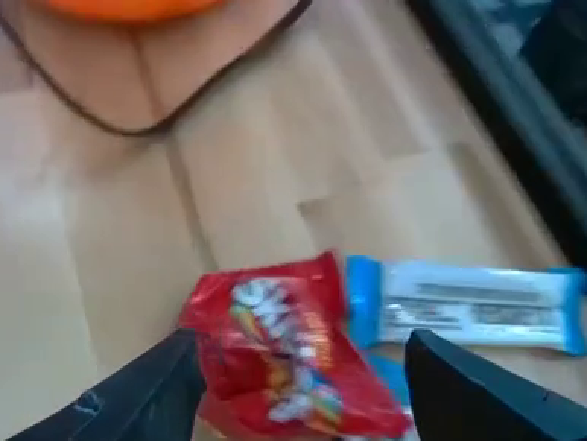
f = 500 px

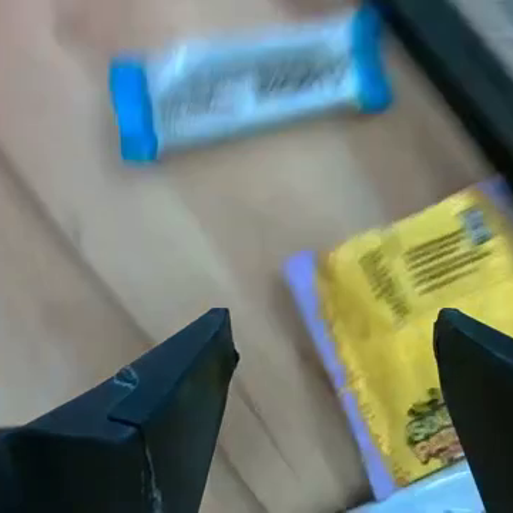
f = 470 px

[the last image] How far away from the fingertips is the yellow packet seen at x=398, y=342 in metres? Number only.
0.041
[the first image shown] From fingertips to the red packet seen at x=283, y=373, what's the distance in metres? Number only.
0.041
